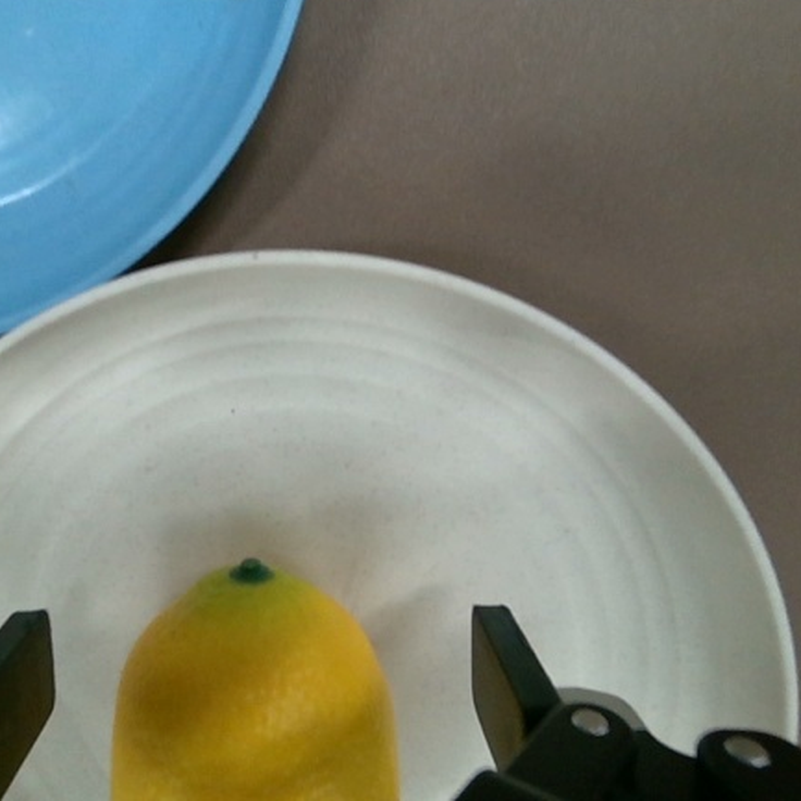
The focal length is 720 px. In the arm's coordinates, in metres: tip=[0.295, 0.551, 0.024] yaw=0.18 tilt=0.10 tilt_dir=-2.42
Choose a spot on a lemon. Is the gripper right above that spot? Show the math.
Lemon: pixel (256, 687)
Spot straight below the gripper: (262, 620)
Error right in the image ≈ 0.004 m
Error up in the image ≈ 0.004 m
Image right, in the arm's axes = (cos(yaw), sin(yaw)) = (cos(0.18), sin(0.18)) = (0.984, 0.179)
Image up, in the arm's axes = (-sin(yaw), cos(yaw)) = (-0.179, 0.984)
Move = error right × image right + error up × image up = 0.004 × (0.984, 0.179) + 0.004 × (-0.179, 0.984) = (0.003, 0.005) m
Target = tip + move = (0.295, 0.551) + (0.003, 0.005) = (0.298, 0.556) m
Distance to move = √(0.003² + 0.005²) = 0.006 m
Lined up (within 0.02 m)? 0.006 < 0.02, so yes
